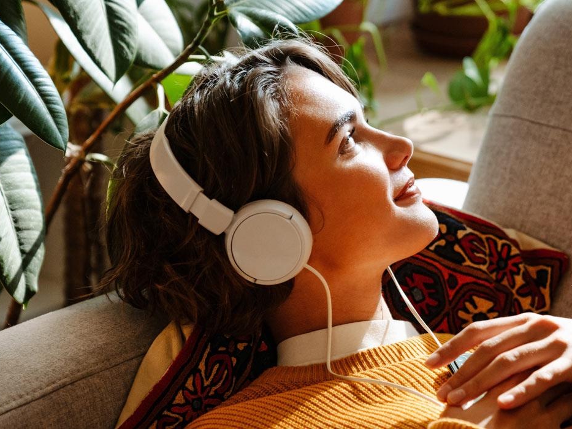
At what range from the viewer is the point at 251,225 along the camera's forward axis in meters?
0.97

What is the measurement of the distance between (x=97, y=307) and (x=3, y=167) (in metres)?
0.22

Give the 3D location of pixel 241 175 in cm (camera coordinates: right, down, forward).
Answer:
(-5, -5, 100)

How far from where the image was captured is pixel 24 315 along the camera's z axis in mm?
2063

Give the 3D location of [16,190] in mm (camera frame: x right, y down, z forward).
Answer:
(-340, -30, 1105)

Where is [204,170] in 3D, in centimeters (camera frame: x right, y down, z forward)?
(-10, -5, 101)

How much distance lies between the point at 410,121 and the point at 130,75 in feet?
2.66

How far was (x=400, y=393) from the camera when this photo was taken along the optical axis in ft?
3.30

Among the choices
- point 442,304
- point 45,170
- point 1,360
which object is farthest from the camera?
point 45,170

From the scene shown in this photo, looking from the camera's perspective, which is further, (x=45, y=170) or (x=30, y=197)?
(x=45, y=170)

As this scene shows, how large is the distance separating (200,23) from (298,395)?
1217mm

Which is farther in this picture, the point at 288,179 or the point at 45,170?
the point at 45,170

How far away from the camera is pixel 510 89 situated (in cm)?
136

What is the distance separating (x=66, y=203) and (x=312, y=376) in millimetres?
995

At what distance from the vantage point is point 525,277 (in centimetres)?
125

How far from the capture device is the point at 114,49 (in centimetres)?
102

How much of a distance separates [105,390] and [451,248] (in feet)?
1.77

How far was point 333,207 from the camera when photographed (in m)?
1.02

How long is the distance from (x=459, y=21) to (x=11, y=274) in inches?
68.5

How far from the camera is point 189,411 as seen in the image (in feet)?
3.40

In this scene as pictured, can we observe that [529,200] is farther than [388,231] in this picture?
Yes

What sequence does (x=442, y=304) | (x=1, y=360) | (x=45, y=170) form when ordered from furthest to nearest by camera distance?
(x=45, y=170)
(x=442, y=304)
(x=1, y=360)

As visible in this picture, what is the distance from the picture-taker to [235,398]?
1040 millimetres
